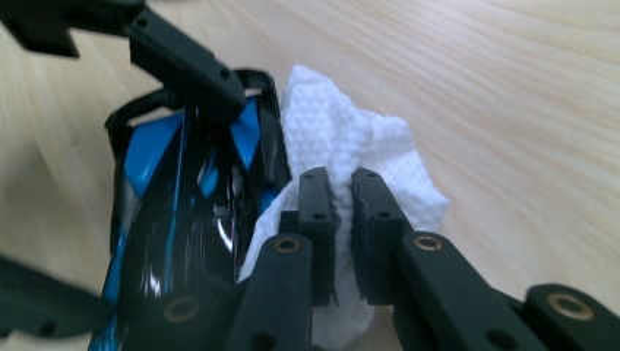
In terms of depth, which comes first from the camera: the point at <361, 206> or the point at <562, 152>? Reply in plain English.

That would be the point at <361, 206>.

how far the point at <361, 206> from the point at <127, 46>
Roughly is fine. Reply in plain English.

I get 8 in.

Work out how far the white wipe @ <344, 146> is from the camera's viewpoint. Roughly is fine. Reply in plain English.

The depth is 4 in.

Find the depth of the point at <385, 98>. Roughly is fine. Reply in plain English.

I'd estimate 6 in.

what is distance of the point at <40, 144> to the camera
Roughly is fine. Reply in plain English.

It's 7 in away.

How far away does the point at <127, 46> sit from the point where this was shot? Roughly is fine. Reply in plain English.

Roughly 8 in.

